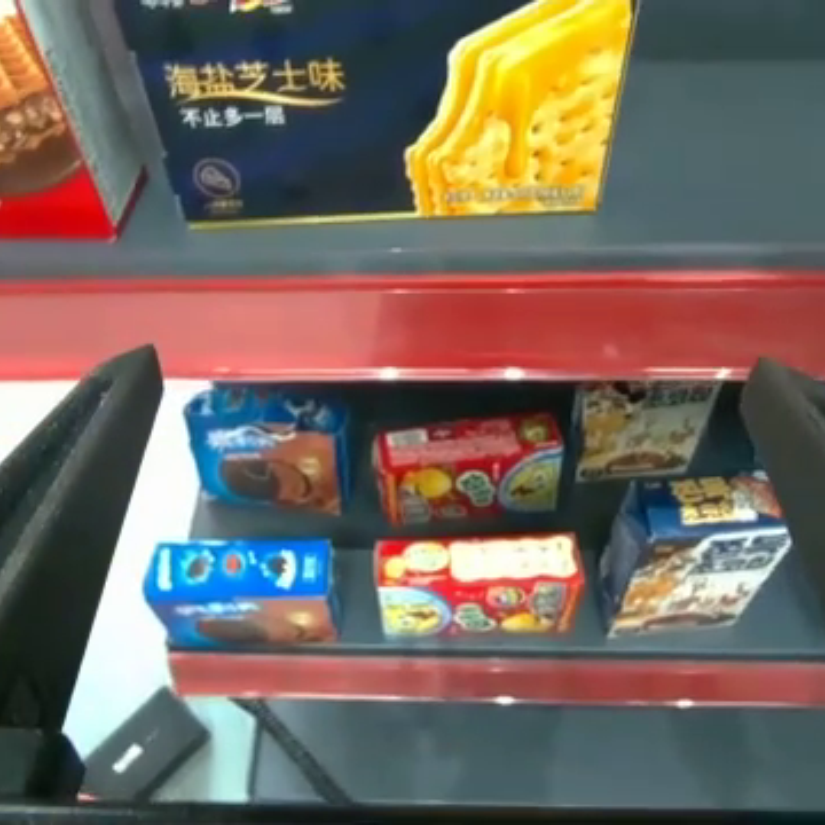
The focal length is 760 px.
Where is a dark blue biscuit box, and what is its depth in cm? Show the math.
Pixel: (232, 592)
Edges: (145, 593), (333, 593)
Size in the image = 333 - 145 = 188 px
Real size: about 13.5 cm
Depth = focal length * real size / size in the image = 760 * 13.5 / 188 = 54.6 cm
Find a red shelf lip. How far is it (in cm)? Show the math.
Pixel: (541, 324)
Edges: (484, 276), (484, 376)
Size in the image = 376 - 276 = 100 px
Real size: about 3.7 cm
Depth = focal length * real size / size in the image = 760 * 3.7 / 100 = 28.1 cm
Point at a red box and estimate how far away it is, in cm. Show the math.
Pixel: (461, 468)
Edges: (380, 477), (562, 459)
Size in the image = sqrt((562 - 380)^2 + (477 - 459)^2) = 183 px
Real size: about 14.4 cm
Depth = focal length * real size / size in the image = 760 * 14.4 / 183 = 59.8 cm
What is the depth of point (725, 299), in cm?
26.6
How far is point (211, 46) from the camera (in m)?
0.228
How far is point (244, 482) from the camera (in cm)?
62.2
